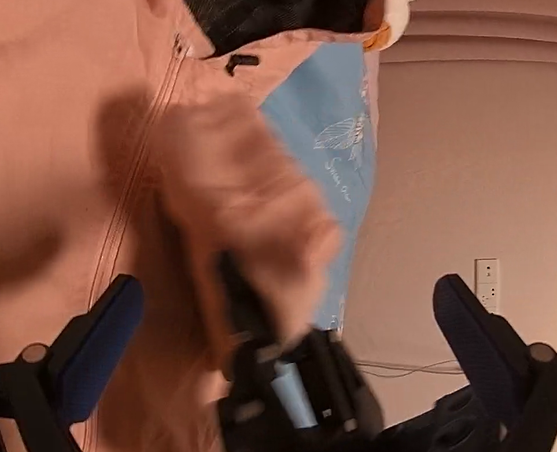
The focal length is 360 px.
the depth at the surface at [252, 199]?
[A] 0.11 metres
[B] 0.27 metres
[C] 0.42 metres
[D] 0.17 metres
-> D
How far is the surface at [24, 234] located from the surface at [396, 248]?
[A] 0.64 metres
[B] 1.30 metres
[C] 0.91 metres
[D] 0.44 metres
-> B
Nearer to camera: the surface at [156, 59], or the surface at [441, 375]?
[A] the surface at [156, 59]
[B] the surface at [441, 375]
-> A
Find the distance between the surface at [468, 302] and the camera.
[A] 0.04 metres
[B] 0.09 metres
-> B
